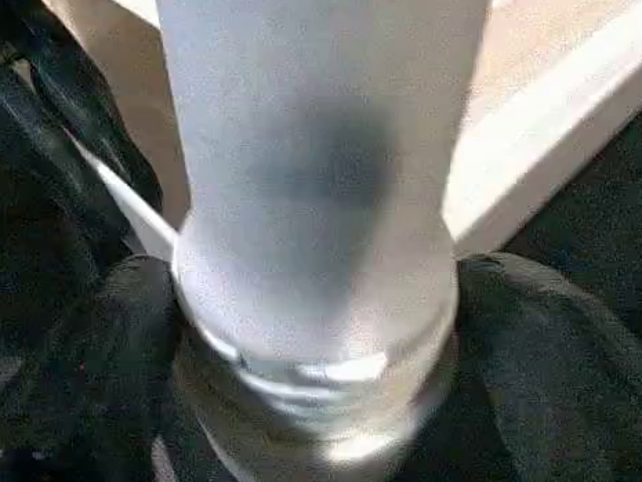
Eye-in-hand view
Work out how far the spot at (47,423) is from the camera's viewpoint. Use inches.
2.0in
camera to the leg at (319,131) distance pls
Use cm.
5.4cm
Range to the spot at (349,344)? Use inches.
2.9in
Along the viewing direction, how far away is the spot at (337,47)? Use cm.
4.8cm
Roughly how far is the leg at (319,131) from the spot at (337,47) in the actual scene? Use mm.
9mm
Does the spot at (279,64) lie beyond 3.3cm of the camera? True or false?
true
